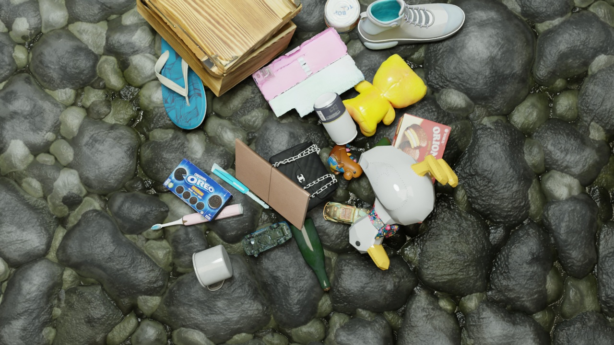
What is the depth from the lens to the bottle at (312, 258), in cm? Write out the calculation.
Edges: (303, 224), (329, 289)
Real span parallel to the image plane ≈ 16.4 cm
Span in the image = sqrt((329 - 303)^2 + (289 - 224)^2) = 70 px
Focal length ≈ 440 px
Distance = focal length * real span / span in the image = 440 * 16.4 / 70 = 103.1 cm
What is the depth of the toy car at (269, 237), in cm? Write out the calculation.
Edges: (244, 249), (289, 226)
Real span parallel to the image plane ≈ 12.0 cm
Span in the image = sqrt((289 - 244)^2 + (249 - 226)^2) = 51 px
Distance = focal length * real span / span in the image = 440 * 12.0 / 51 = 103.5 cm
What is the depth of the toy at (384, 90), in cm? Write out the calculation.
Edges: (354, 120), (413, 71)
Real span parallel to the image plane ≈ 18.0 cm
Span in the image = sqrt((413 - 354)^2 + (120 - 71)^2) = 77 px
Distance = focal length * real span / span in the image = 440 * 18.0 / 77 = 102.9 cm
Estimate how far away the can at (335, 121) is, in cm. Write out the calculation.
Edges: (322, 94), (349, 142)
Real span parallel to the image plane ≈ 12.7 cm
Span in the image = sqrt((349 - 322)^2 + (142 - 94)^2) = 55 px
Distance = focal length * real span / span in the image = 440 * 12.7 / 55 = 101.6 cm
